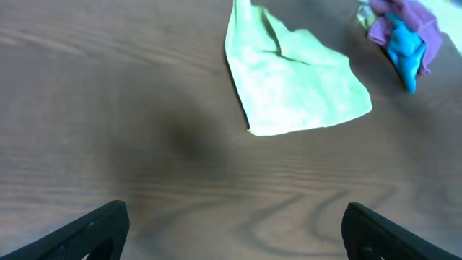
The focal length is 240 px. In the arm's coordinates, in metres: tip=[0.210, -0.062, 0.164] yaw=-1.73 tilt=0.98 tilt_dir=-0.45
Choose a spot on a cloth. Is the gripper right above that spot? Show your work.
Cloth: pixel (302, 92)
Going straight down, the gripper lands at: (164, 233)
Offset right in the picture ≈ 0.199 m
Offset up in the picture ≈ 0.226 m
Picture right, in the arm's axes = (cos(yaw), sin(yaw)) = (cos(-1.73), sin(-1.73)) = (-0.159, -0.987)
Picture up, in the arm's axes = (-sin(yaw), cos(yaw)) = (0.987, -0.159)
Move = offset right × picture right + offset up × picture up = 0.199 × (-0.159, -0.987) + 0.226 × (0.987, -0.159) = (0.191, -0.232) m
Goal = tip + move = (0.210, -0.062) + (0.191, -0.232) = (0.401, -0.294) m
Distance to move = √(0.191² + (-0.232)²) = 0.301 m
Lined up (within 0.02 m)? 0.301 ≥ 0.02, so no
